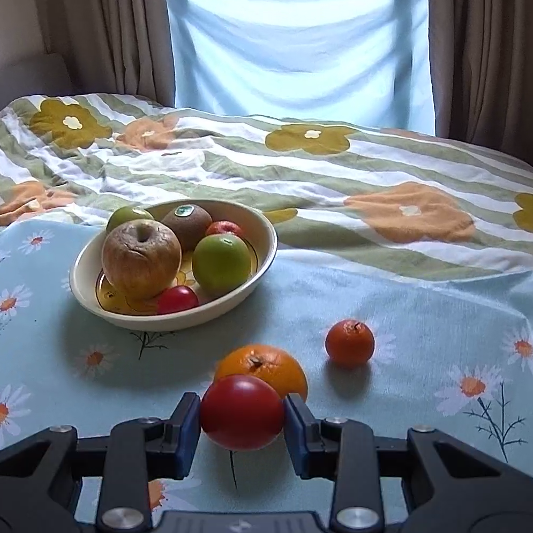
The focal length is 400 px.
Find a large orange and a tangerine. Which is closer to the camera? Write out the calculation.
Large orange: pixel (271, 363), depth ≈ 24.2 cm
Tangerine: pixel (348, 344), depth ≈ 27.9 cm
Depths: 24.2 < 27.9
Closer: large orange
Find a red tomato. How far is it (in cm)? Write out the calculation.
Position in the image: (241, 414)
Edges: (241, 375), (241, 450)
Apparent size = 450 - 375 = 75 px
Real size ≈ 2.7 cm
Depth = focal length · real size / apparent size = 400 · 2.7 / 75 = 14.4 cm
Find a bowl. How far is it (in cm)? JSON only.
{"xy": [259, 231], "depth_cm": 39.5}
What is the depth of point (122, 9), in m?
1.276
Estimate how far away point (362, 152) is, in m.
1.004
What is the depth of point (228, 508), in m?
0.221
